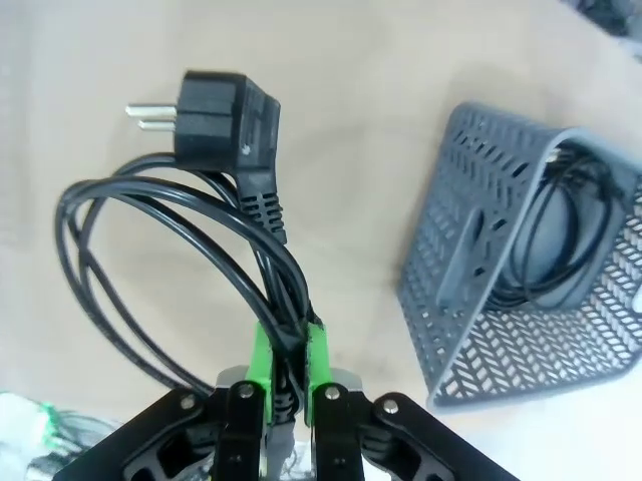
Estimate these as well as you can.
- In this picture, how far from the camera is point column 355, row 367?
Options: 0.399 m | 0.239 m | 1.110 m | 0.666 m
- 0.399 m
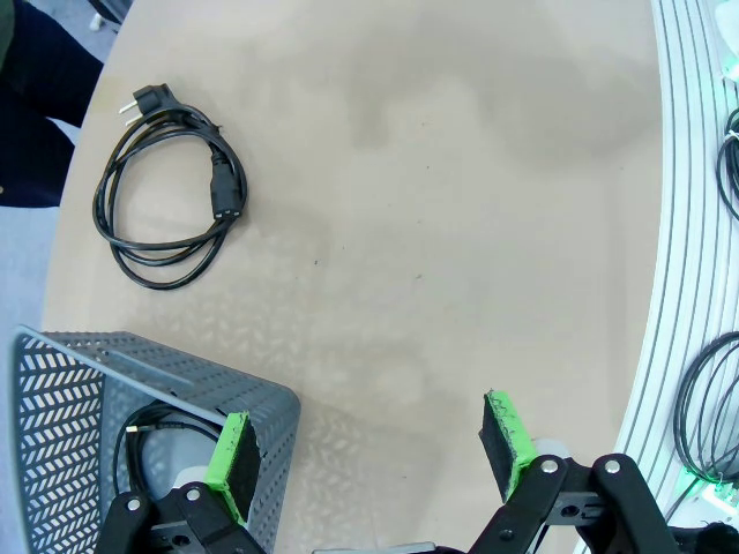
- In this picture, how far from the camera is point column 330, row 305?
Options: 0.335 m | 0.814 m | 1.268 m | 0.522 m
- 0.335 m
